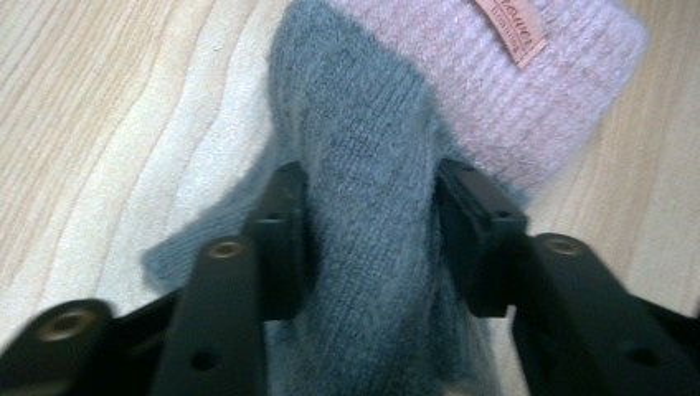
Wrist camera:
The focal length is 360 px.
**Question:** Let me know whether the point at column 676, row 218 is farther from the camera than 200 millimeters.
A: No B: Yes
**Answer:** A

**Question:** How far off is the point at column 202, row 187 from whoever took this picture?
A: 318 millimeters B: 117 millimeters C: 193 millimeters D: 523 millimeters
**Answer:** B

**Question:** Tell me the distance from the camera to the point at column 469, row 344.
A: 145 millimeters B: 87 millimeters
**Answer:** B

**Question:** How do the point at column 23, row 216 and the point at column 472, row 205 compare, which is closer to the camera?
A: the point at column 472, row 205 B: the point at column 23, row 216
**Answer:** A

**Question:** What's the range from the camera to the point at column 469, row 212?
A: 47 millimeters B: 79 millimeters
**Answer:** B

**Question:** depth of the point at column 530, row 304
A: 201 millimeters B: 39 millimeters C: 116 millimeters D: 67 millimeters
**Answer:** D

